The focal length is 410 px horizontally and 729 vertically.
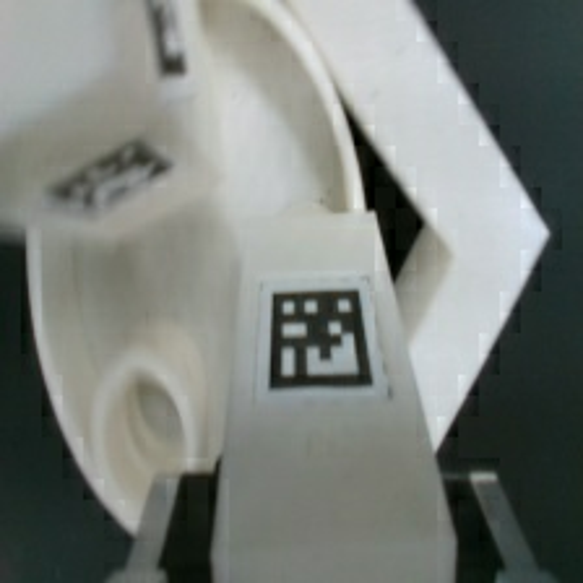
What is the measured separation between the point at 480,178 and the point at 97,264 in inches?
4.79

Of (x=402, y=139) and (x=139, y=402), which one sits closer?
(x=402, y=139)

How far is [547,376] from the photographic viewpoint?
6.27 inches

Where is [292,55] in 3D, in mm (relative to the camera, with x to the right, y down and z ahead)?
(-1, -40, 127)

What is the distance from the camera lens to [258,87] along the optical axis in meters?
0.133

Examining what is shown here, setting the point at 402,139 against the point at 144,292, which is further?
the point at 144,292

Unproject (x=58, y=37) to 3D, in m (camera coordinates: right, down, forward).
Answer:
(-0.035, -0.021, 0.061)

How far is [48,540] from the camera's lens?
0.559 feet

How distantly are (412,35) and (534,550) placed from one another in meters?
0.135

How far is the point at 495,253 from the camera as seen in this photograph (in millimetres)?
122

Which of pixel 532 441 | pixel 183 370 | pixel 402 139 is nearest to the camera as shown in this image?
pixel 402 139

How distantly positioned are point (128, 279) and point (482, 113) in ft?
0.417

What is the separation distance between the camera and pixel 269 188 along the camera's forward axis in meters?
0.139

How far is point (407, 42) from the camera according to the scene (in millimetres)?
112

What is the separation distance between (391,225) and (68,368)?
10.9 cm

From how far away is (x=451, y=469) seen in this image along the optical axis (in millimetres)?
166

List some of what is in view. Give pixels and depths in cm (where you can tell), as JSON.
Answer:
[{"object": "seat", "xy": [118, 326], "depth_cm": 14.3}, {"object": "held leg", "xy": [326, 365]}]

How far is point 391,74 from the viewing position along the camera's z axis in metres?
0.113
